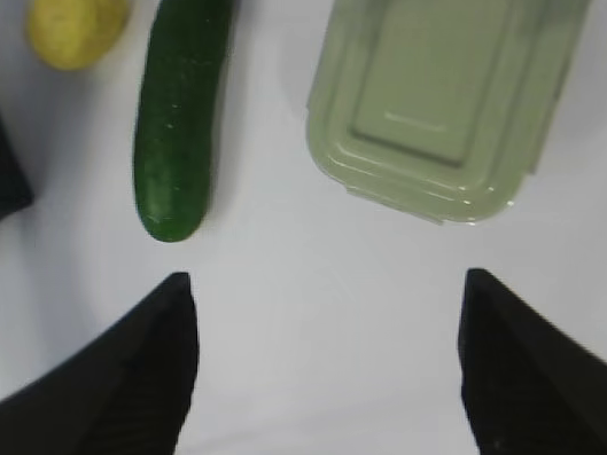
(1) The cucumber should sit in the middle of the final image. Adding canvas is not allowed, only trimming: which side, right or left?
Solution: right
(2) If I poke the cucumber on its right side, will it slide toward the centre of the photo?
Solution: no
(3) For the longest reach from an image edge to the lemon, should the arm enter from the left or right edge?
Solution: right
(4) If the gripper swept sideways toward the lemon, which of its sides, right or left, would the gripper reach first, as seen from the camera?
Solution: right
